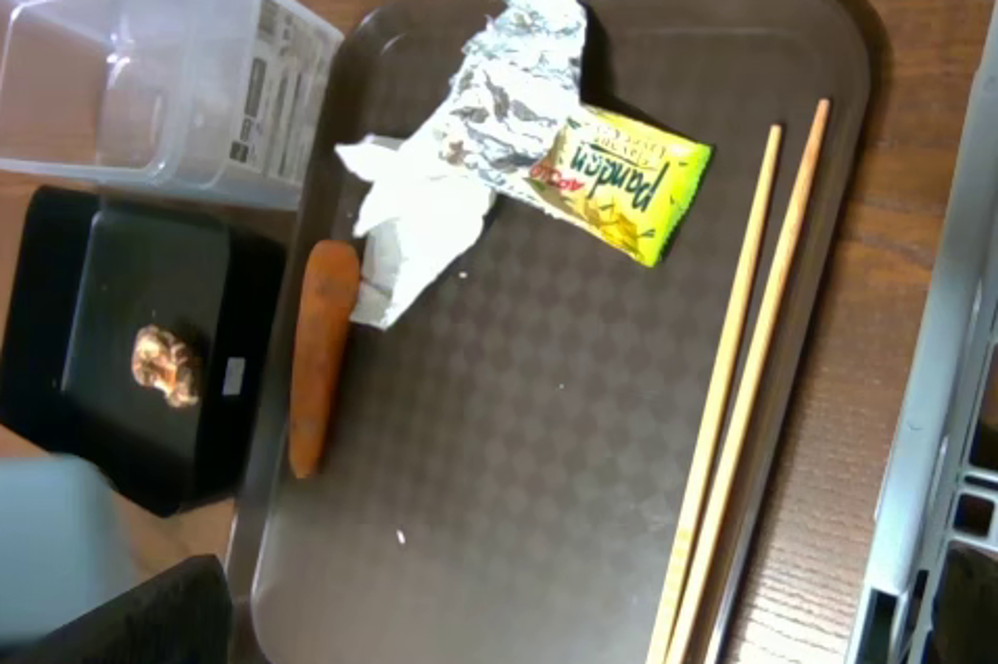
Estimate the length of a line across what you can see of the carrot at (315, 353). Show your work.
Real size ~ 13.1 cm
Edge pixels: (293, 469), (338, 242)
Size in pixels = sqrt((338 - 293)**2 + (469 - 242)**2) = 231 px
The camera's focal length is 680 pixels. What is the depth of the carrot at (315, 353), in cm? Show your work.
Depth = focal length * real size / size in pixels = 680 * 13.1 / 231 = 38.6 cm
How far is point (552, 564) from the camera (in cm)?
31.2
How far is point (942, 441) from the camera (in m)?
0.158
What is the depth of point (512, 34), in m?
0.307
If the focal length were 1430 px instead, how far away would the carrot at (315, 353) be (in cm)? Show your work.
Depth = focal length * real size / size in pixels = 1430 * 13.1 / 231 = 81.1 cm
